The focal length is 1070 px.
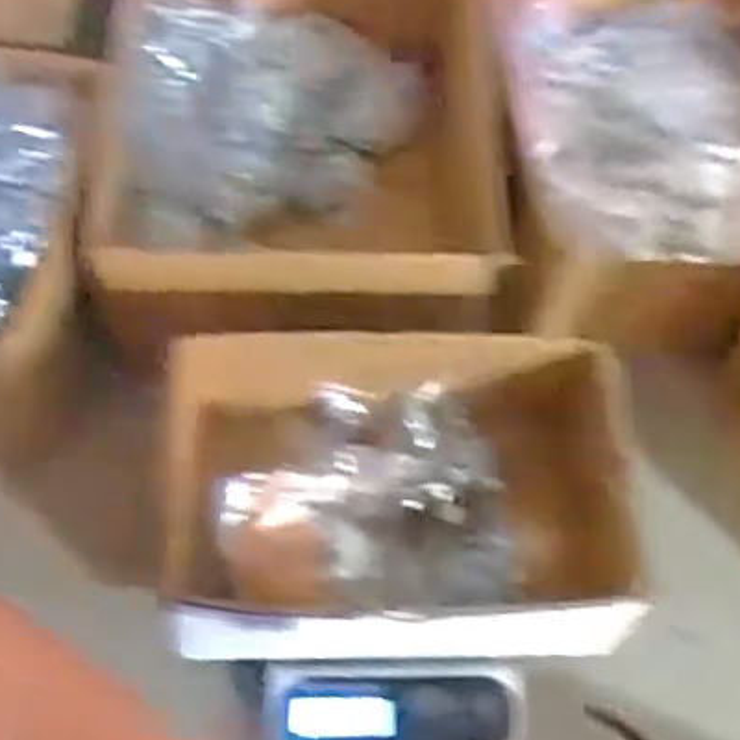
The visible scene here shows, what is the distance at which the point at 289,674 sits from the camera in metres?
0.611

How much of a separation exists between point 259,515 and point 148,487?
0.087 meters

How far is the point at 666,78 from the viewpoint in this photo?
0.839 metres

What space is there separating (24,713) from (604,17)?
0.717m

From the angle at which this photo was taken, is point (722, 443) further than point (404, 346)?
Yes

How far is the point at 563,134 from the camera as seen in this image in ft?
2.770

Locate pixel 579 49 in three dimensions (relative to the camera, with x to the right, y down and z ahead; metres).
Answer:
(0.170, -0.259, 0.886)

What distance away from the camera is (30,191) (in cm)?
64.4

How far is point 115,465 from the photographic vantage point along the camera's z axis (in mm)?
638

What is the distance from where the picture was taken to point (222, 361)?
2.047ft

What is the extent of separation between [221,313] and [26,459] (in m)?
0.148

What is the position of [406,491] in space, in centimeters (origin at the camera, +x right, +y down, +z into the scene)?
(2.1, 6.9, 61.1)

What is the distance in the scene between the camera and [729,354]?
722 mm

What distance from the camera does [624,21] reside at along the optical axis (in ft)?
2.892

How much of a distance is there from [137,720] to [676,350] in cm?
46.6

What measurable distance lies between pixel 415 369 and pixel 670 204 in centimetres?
26.8

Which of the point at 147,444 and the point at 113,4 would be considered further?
the point at 113,4

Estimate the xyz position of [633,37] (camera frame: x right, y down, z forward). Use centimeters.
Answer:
(21.0, -26.5, 87.5)

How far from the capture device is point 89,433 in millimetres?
633

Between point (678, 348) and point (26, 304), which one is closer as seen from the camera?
point (26, 304)

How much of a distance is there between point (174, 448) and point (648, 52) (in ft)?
1.647
